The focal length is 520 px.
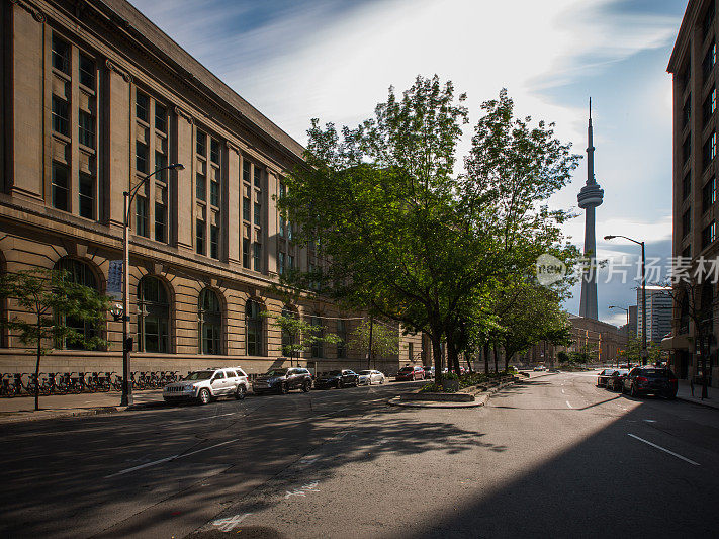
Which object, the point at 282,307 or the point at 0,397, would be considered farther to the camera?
the point at 282,307

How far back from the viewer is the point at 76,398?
81.8 ft

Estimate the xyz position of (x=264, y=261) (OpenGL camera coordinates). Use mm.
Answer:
(-8698, 746, -47692)

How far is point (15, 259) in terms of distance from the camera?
24920mm

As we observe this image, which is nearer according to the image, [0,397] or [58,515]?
[58,515]

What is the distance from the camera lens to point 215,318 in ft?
133

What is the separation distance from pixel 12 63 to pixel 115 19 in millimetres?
7839

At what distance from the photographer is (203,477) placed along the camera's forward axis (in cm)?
825

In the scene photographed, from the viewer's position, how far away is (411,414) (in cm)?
1845

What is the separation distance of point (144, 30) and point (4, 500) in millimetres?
34702

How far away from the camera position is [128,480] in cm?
805

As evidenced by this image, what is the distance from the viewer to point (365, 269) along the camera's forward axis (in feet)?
76.9

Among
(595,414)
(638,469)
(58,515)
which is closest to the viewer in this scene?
(58,515)

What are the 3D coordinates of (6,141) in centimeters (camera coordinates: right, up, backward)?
(-1736, 632, -2555)

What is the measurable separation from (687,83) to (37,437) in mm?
60085

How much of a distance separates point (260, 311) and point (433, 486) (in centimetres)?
3932

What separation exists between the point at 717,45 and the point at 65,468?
158 feet

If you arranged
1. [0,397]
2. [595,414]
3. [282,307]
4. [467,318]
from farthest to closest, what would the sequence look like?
1. [282,307]
2. [467,318]
3. [0,397]
4. [595,414]

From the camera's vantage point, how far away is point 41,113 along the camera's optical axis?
27246 mm

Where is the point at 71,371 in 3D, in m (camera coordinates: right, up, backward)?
(-15.24, -5.40, -27.49)

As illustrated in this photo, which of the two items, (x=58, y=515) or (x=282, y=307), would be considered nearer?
(x=58, y=515)

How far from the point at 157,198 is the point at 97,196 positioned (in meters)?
5.23

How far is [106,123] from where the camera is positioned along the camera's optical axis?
3143cm
